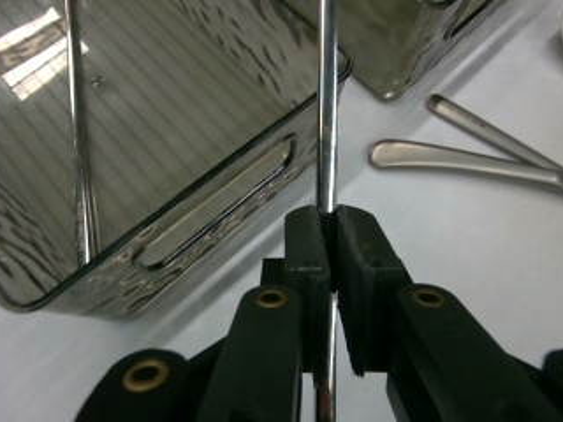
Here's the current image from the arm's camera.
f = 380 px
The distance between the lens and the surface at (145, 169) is 220 mm.
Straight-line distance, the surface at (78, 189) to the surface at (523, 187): 258 mm.
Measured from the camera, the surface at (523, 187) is 222 mm away.
